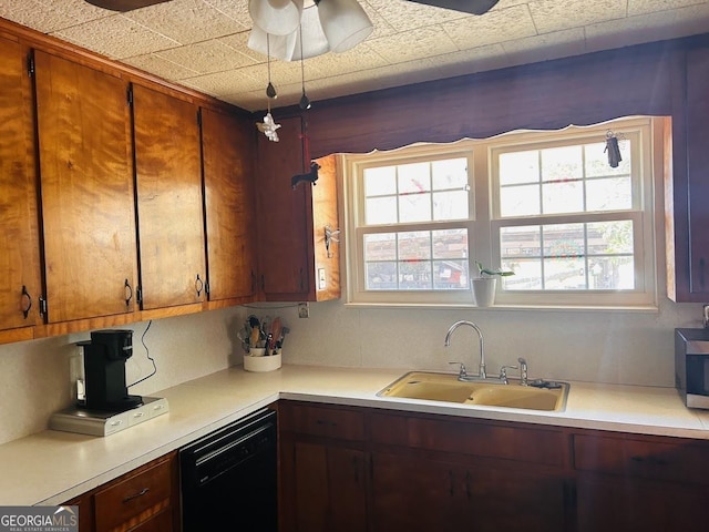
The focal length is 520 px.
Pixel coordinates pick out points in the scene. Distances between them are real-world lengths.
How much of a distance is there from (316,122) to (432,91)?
2.10 feet

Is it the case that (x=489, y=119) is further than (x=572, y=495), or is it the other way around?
(x=489, y=119)

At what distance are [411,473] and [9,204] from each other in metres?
1.89

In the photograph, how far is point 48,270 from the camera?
184 centimetres

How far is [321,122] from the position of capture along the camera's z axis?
275cm

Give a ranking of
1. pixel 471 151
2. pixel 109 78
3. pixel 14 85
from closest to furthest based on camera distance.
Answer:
pixel 14 85 < pixel 109 78 < pixel 471 151

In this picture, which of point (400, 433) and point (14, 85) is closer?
point (14, 85)

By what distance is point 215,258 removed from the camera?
265cm

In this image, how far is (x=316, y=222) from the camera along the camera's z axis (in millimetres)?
2855

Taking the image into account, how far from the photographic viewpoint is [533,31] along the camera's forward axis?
1.98m

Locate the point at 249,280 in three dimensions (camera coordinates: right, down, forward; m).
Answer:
(-0.58, 0.08, 2.89)

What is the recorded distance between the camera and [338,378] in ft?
9.09

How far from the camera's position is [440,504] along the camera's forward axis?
2.26 m

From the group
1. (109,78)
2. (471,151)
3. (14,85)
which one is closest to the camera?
(14,85)

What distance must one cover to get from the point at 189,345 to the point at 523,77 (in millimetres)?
2181

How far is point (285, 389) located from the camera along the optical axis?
2.57 m

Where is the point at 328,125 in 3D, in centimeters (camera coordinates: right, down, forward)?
(-14, -74, 273)

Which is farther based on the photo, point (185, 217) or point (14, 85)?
point (185, 217)

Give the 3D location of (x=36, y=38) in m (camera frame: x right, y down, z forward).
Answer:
(-1.12, -0.80, 1.82)

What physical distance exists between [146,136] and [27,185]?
61 cm

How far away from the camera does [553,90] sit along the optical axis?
2.27 m

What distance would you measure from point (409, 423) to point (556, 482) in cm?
63

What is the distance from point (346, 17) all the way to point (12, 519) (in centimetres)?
167
